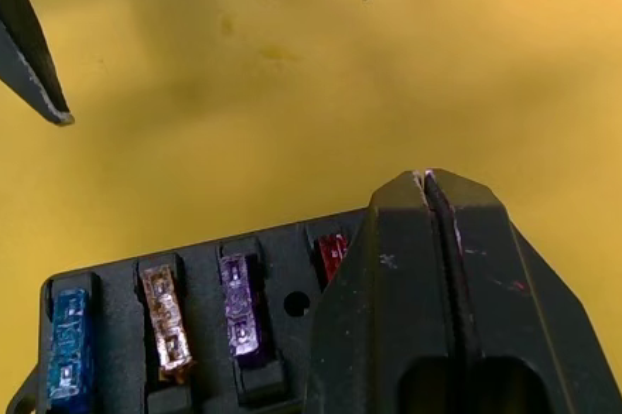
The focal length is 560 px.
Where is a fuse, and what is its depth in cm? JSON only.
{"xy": [174, 359], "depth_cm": 9.4}
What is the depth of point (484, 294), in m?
0.06
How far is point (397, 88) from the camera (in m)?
0.17
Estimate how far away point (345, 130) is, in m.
0.16
